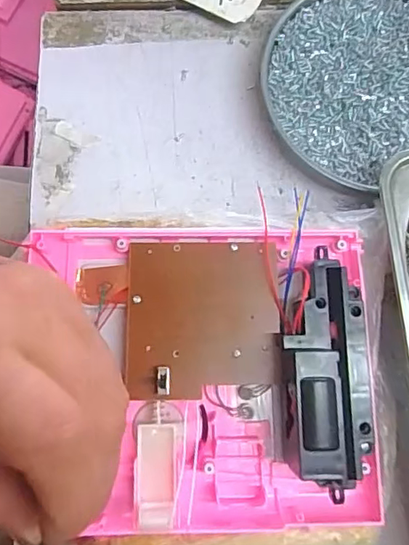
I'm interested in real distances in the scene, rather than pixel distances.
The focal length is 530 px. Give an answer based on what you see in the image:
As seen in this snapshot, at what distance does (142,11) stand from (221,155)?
11.2cm

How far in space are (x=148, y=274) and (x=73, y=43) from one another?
0.549 feet

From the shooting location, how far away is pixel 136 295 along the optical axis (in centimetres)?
25.9

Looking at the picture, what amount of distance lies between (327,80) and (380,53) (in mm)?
37

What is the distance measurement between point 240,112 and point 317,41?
2.51 inches

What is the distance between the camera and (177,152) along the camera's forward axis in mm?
311

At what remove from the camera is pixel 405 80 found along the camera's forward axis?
305 mm

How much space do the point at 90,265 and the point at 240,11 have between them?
18.5 cm

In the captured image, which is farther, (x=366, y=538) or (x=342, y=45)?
(x=342, y=45)

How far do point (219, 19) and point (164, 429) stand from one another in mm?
241

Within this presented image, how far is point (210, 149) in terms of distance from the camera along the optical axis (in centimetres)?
31.1

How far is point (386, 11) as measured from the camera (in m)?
0.310

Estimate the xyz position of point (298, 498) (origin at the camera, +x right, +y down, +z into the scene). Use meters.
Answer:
(0.042, 0.101, 0.255)

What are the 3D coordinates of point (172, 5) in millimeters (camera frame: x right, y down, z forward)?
(-20, -172, 319)

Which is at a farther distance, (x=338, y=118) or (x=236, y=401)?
(x=338, y=118)

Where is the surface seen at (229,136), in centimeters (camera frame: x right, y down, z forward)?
(1.6, -8.4, 31.4)

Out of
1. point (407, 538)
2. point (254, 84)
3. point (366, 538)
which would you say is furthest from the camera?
point (254, 84)

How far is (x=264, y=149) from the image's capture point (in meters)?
0.312

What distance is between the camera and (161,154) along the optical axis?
31.0cm

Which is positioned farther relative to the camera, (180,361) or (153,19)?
(153,19)

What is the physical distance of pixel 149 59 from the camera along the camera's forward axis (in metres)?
0.319

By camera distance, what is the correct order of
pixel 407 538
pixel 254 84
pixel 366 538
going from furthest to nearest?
pixel 254 84
pixel 407 538
pixel 366 538

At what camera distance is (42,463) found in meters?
0.142
